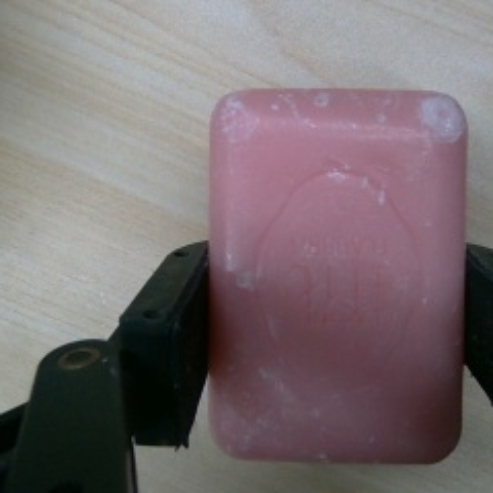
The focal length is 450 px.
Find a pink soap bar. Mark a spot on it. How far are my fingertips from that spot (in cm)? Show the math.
Where the fingertips would meet: pixel (330, 272), depth ≈ 11.2 cm
Pink soap bar: pixel (335, 241), depth ≈ 7.5 cm
Ahead = object depth - fingertip depth = 7.5 - 11.2 = -3.7 cm
Right of the fingertips ≈ -0.2 cm
Down from the fingertips ≈ -0.7 cm
Total distance = sqrt(ahead^2 + right^2 + down^2) = sqrt((-3.7)^2 + (-0.2)^2 + (-0.7)^2) = 3.8 cm
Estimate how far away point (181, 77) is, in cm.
12.7
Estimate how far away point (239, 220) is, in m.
0.08
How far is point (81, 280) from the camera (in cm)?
13.2
